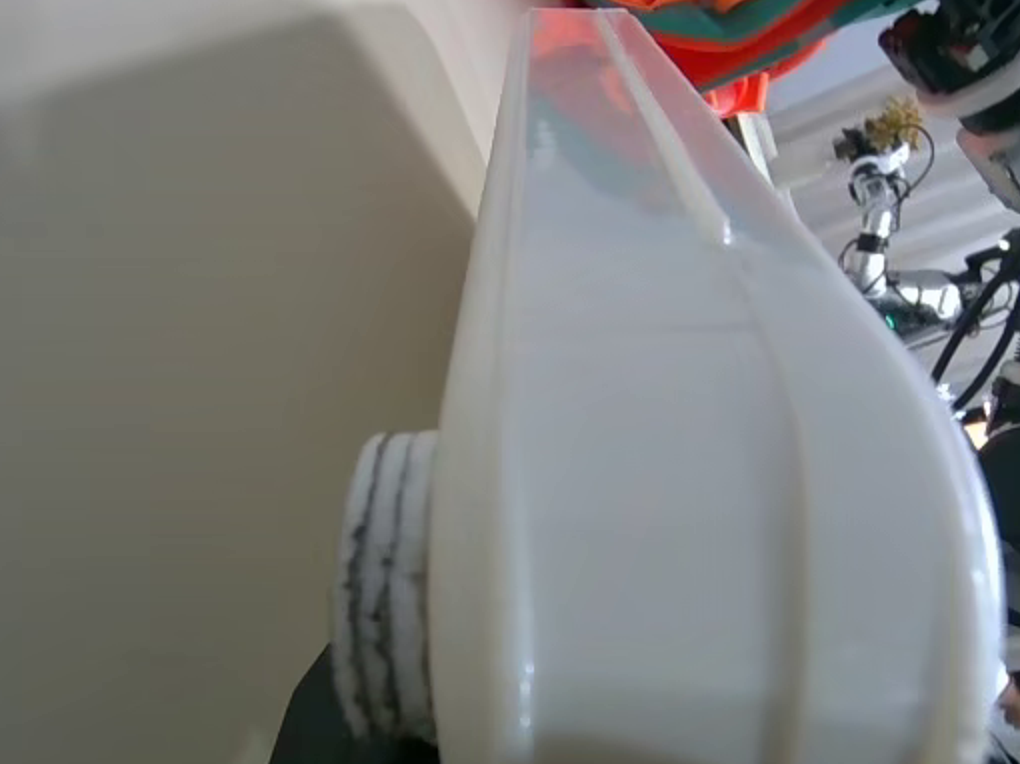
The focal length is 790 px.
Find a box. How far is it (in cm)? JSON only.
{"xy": [693, 585], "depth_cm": 5.8}
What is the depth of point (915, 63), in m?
0.35
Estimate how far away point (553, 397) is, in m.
0.06
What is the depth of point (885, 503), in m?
0.06
